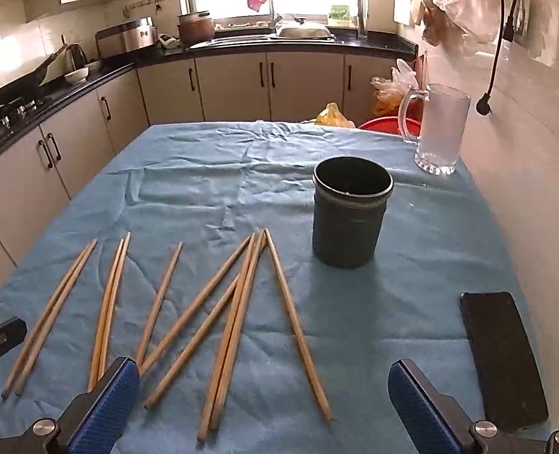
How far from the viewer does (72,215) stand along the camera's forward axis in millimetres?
441

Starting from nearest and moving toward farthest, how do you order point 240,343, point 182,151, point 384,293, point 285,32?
point 240,343
point 384,293
point 182,151
point 285,32

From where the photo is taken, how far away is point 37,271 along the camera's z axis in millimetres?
347

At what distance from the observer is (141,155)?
23.11 inches

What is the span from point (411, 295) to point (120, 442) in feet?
1.04

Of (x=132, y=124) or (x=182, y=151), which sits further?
(x=132, y=124)

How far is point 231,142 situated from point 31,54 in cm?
162.1

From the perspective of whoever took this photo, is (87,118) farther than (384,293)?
Yes

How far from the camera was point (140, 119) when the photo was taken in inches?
63.31

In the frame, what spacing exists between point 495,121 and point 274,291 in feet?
2.16

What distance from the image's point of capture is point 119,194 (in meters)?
0.48

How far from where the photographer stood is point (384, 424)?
0.695 ft

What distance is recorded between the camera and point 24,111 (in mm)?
949

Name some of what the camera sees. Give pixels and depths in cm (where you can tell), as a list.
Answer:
- glass pitcher (438,129)
- dark round holder (350,218): 30.1 cm
- flat black slab (503,357): 24.0 cm

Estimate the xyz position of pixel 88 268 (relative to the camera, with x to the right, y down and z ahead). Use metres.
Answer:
(-0.244, 0.047, 0.353)

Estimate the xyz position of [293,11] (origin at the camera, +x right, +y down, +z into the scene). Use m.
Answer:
(0.105, -1.377, 1.674)

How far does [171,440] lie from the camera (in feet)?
0.65

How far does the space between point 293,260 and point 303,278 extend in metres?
0.03
